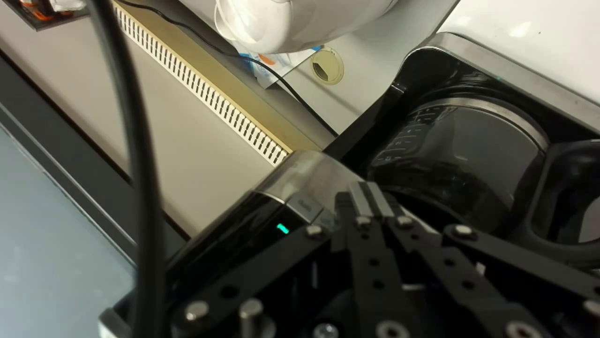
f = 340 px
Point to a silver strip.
[323, 176]
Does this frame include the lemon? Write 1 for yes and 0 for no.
0
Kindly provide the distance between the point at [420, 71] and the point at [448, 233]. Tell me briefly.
Roughly 234mm in a straight line.
